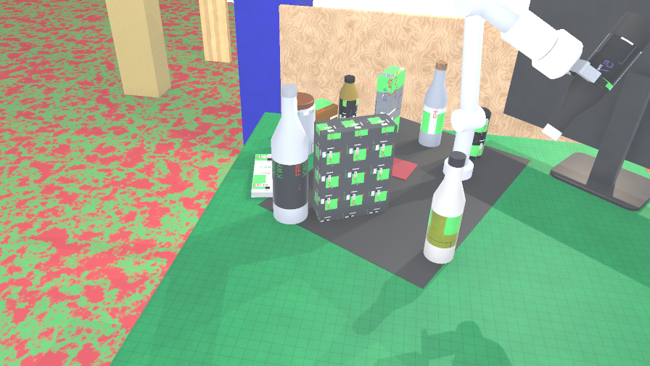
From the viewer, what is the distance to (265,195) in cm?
118.4

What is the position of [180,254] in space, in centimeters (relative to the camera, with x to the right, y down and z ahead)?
(-28.6, 14.2, 101.4)

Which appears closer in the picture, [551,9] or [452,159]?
[452,159]

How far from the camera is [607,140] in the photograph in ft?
3.972

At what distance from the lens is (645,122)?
1.160m

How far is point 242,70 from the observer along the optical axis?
2.602m

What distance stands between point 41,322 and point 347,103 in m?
1.402

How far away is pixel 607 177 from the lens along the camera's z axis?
4.077 ft

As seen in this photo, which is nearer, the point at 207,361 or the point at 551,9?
the point at 207,361

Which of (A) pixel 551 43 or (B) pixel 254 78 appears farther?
(B) pixel 254 78

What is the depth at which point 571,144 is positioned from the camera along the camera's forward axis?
4.732ft

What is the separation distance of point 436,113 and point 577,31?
14.80 inches

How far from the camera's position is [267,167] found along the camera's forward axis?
4.151 ft

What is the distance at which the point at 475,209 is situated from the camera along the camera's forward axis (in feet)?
3.828

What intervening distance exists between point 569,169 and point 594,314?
1.634 ft

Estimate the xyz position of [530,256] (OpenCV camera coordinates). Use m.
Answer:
(0.418, 0.150, 1.038)
